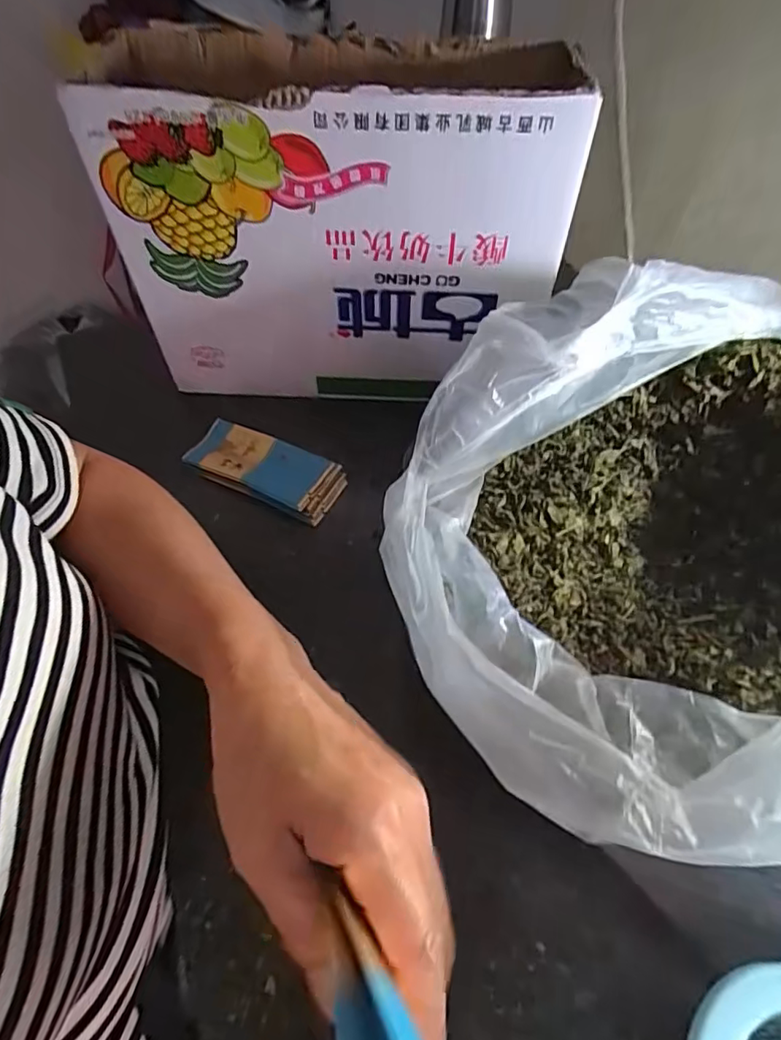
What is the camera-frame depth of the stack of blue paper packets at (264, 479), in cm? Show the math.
Opposite edges: (201, 439), (336, 501)
Actual size across the view ≈ 13.2 cm
Size in pixels = √((336 − 201)² + (501 − 439)²) = 149 px
Focal length ≈ 560 px
Distance = focal length × actual size ÷ size in pixels = 560 × 13.2 ÷ 149 = 49.6 cm
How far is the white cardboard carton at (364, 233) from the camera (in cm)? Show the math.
Opposite edges: (58, 100), (601, 100)
Actual size across the view ≈ 47.3 cm
Size in pixels = 601 − 58 = 543 px
Distance = focal length × actual size ÷ size in pixels = 560 × 47.3 ÷ 543 = 48.8 cm
